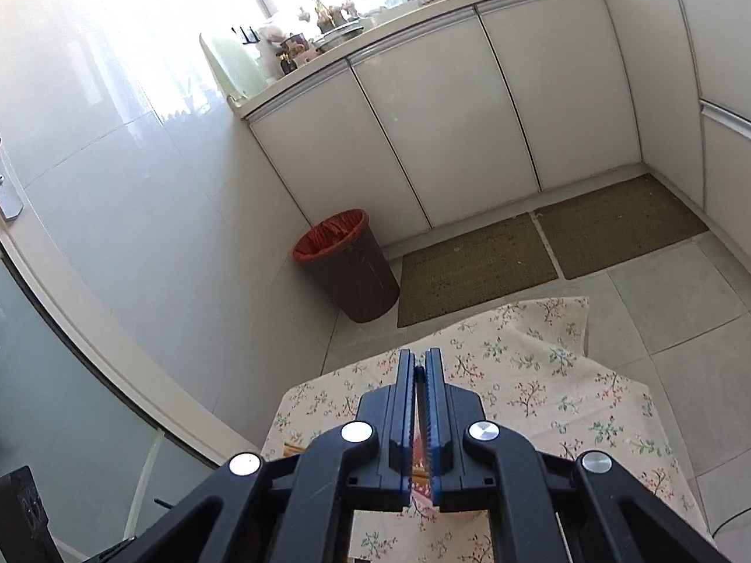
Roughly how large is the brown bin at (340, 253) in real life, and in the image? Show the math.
Real size ≈ 37.1 cm
Opposite edges: (318, 223), (393, 303)
Size in the image = √((393 − 318)² + (303 − 223)²) = 110 px
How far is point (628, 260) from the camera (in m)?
0.885
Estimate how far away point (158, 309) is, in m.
0.581
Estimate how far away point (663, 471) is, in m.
0.288
